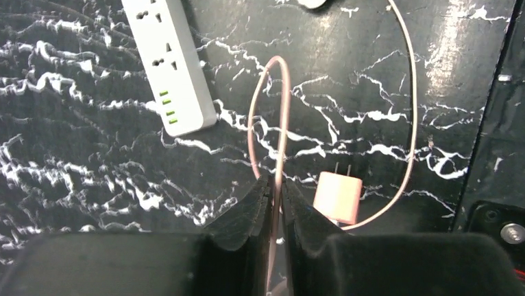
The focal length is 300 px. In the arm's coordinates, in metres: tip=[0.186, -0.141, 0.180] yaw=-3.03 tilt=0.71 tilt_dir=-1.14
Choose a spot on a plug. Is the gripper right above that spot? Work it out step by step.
Plug: at (337, 196)
Spot straight below the gripper: (320, 132)
Offset right in the image: about 0.023 m
Offset up in the image: about -0.057 m
Image right, in the arm's axes = (cos(yaw), sin(yaw)) = (cos(-3.03), sin(-3.03)) = (-0.994, -0.111)
Image up, in the arm's axes = (-sin(yaw), cos(yaw)) = (0.111, -0.994)
Move = offset right * image right + offset up * image up = 0.023 * (-0.994, -0.111) + (-0.057) * (0.111, -0.994) = (-0.029, 0.054) m
Target = tip + move = (0.186, -0.141) + (-0.029, 0.054) = (0.157, -0.087) m
Length of the move = sqrt((-0.029)^2 + 0.054^2) = 0.061 m
Lined up (within 0.02 m)? 0.061 >= 0.02, so no
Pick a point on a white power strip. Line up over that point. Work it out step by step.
White power strip: at (151, 1)
Spot straight below the gripper: (320, 132)
Offset right in the image: about -0.170 m
Offset up in the image: about 0.131 m
Image right, in the arm's axes = (cos(yaw), sin(yaw)) = (cos(-3.03), sin(-3.03)) = (-0.994, -0.111)
Image up, in the arm's axes = (-sin(yaw), cos(yaw)) = (0.111, -0.994)
Move = offset right * image right + offset up * image up = -0.170 * (-0.994, -0.111) + 0.131 * (0.111, -0.994) = (0.184, -0.111) m
Target = tip + move = (0.186, -0.141) + (0.184, -0.111) = (0.370, -0.252) m
Length of the move = sqrt(0.184^2 + (-0.111)^2) = 0.215 m
Lined up before moving (within 0.02 m)? 0.215 >= 0.02, so no
